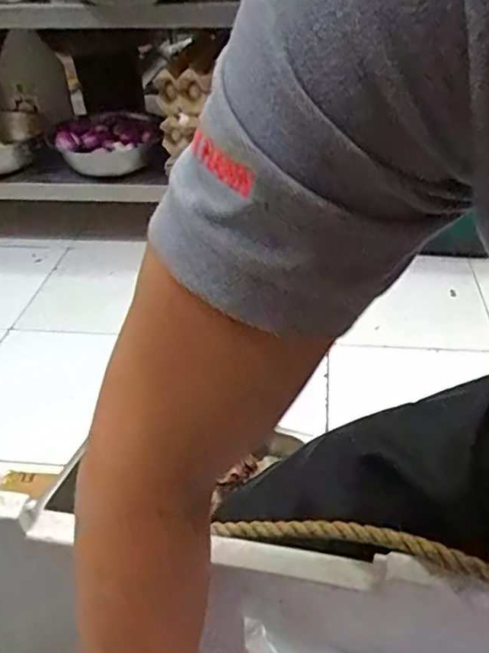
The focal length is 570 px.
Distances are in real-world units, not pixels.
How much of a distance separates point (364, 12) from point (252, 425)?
16.0 centimetres

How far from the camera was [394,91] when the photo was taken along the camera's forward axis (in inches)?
6.20

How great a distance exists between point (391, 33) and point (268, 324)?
104 mm

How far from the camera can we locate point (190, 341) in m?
0.223

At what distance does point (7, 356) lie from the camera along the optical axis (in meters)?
1.008

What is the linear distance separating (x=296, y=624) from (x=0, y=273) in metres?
1.052

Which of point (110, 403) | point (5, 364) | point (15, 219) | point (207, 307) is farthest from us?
point (15, 219)

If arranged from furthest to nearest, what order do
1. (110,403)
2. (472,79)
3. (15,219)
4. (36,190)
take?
(15,219) → (36,190) → (110,403) → (472,79)

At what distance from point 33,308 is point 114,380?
36.61 inches

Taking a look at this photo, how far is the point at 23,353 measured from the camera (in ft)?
3.339

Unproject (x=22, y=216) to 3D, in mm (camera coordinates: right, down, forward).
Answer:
(-526, -262, 1354)

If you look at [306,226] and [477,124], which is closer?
[477,124]

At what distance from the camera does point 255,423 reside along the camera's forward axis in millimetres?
243

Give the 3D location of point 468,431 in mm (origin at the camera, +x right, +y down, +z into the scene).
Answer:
(166, 78, 422)

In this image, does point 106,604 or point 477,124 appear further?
point 106,604

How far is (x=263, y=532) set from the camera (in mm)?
387

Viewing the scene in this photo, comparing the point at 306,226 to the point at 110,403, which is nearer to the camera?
the point at 306,226

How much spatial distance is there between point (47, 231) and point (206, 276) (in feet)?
4.284

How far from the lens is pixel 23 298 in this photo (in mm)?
1164

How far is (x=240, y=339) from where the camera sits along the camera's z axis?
21.7 cm

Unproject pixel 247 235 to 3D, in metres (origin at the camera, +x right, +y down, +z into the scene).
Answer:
(0.001, -0.031, 0.192)

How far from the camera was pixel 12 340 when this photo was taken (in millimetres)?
1044

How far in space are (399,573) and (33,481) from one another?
61.6 centimetres
